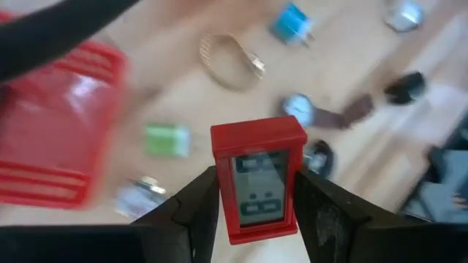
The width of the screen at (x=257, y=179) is 2.0 cm.
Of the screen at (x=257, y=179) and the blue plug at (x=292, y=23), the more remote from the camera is the blue plug.
